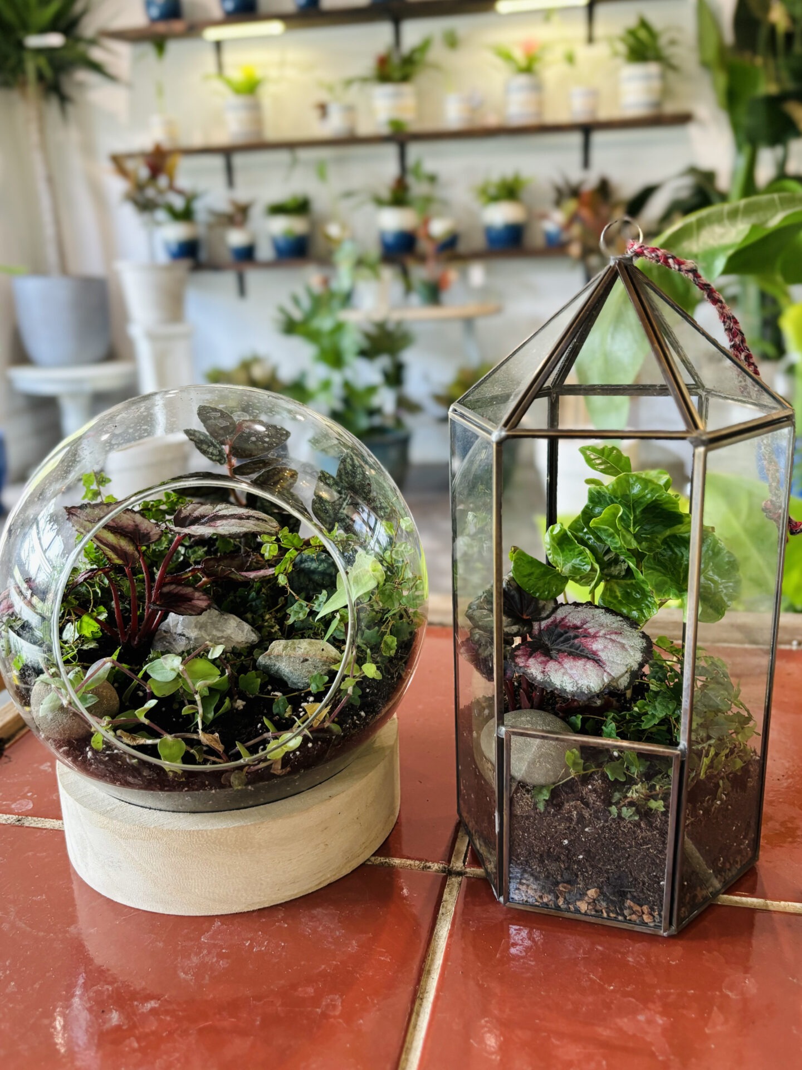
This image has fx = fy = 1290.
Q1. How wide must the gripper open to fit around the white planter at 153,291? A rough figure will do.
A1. 0.2 meters

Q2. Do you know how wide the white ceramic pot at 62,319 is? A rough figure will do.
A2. 0.3 meters

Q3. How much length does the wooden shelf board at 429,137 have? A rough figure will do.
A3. 1.7 meters

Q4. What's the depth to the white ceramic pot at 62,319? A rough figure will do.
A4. 4.0 meters

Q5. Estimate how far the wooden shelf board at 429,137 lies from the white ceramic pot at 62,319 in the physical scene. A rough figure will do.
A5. 1.3 meters

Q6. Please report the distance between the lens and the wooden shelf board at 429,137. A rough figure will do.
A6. 3.9 meters

